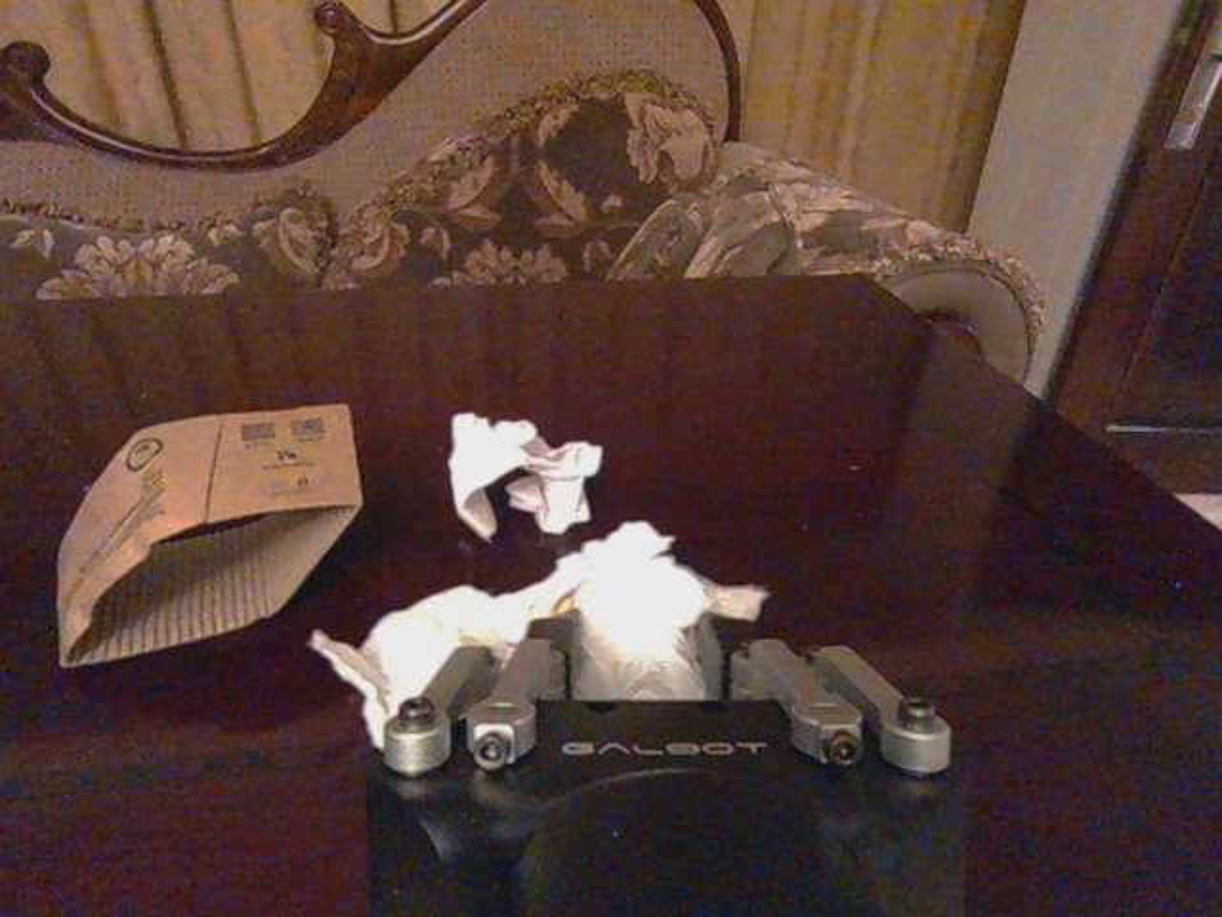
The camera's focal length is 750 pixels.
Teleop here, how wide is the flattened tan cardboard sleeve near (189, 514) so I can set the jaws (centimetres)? ~7.1 centimetres.
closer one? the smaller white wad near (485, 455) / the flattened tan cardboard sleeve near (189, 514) The flattened tan cardboard sleeve.
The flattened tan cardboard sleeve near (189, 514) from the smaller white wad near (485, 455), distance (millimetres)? ~99 millimetres.
